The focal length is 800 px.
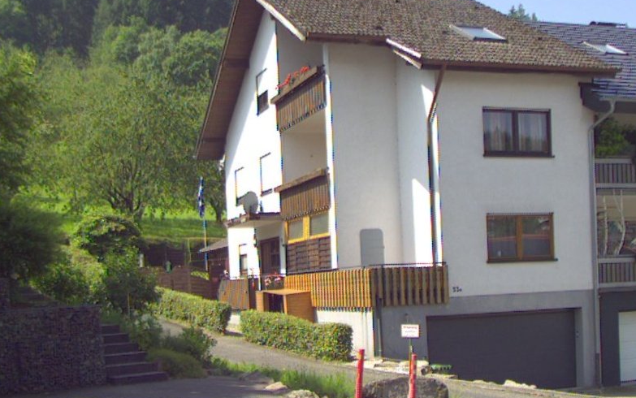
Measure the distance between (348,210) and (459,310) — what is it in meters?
4.08

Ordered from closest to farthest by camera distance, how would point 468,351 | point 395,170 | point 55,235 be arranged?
1. point 55,235
2. point 468,351
3. point 395,170

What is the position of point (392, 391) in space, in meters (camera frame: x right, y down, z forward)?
(1.12, 2.76, 11.82)

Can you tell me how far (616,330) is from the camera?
23.9 meters

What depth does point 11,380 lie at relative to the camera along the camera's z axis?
1198 centimetres

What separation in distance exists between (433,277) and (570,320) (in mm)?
4816

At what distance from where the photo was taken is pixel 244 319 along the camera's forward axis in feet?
73.8

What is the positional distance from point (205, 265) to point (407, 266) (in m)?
22.4

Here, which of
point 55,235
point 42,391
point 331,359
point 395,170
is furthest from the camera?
point 395,170

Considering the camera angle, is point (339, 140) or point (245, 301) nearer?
point (339, 140)

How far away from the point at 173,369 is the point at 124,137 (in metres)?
34.9

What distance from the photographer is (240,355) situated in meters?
17.7

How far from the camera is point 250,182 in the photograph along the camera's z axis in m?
29.0

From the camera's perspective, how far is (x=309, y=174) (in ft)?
77.7

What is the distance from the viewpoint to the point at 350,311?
2130cm

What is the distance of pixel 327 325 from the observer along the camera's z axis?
1945 centimetres

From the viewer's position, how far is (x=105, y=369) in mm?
13049

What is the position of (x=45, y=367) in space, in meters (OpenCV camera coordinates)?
(-4.38, 2.58, 12.37)

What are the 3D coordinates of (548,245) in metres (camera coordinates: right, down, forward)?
(6.40, 1.30, 22.82)

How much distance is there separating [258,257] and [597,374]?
469 inches

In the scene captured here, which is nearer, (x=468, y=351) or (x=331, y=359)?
(x=331, y=359)

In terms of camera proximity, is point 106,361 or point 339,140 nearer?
point 106,361

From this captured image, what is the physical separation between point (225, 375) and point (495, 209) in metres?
11.5
